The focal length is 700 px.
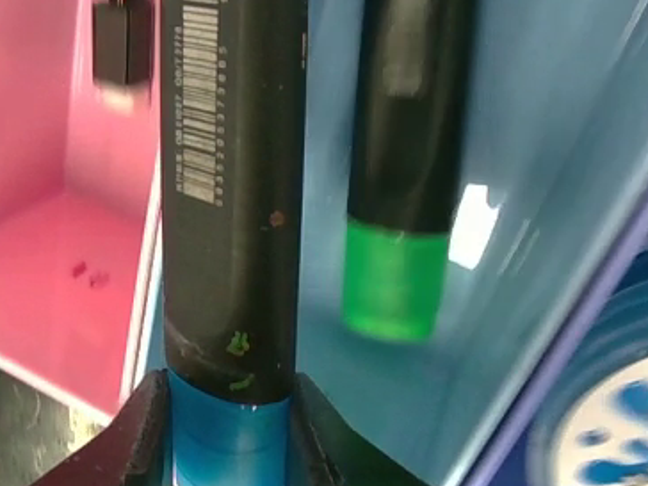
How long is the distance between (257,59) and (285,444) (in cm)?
7.0

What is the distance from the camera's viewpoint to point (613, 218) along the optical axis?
0.108 m

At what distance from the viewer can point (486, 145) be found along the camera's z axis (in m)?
0.181

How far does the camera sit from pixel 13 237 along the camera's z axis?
0.654ft

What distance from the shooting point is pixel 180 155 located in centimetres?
11.2

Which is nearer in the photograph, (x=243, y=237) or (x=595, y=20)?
(x=243, y=237)

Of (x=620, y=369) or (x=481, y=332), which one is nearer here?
(x=620, y=369)

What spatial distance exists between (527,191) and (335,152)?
51 millimetres

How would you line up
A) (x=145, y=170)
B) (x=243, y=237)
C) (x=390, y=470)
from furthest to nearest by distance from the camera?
(x=145, y=170)
(x=243, y=237)
(x=390, y=470)

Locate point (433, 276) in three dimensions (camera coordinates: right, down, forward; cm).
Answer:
(2.8, 0.9, 18.6)

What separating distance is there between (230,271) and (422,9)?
3.13 inches

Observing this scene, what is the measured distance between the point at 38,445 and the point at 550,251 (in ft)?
0.831

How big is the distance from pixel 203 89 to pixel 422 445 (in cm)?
12.1

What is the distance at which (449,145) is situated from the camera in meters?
0.171

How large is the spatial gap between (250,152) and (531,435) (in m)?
0.072

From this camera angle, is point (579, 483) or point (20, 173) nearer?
point (579, 483)

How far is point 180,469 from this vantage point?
0.131 metres

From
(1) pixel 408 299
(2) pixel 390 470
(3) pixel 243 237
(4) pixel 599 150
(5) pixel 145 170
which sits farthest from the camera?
(5) pixel 145 170

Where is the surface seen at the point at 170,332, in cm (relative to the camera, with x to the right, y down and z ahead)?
(-2.9, 1.6, 12.6)

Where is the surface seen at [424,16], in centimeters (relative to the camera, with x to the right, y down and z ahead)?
(2.1, -4.9, 15.9)

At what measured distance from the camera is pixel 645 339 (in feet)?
0.378

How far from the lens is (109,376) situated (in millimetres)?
166

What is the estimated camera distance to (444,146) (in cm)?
17.0
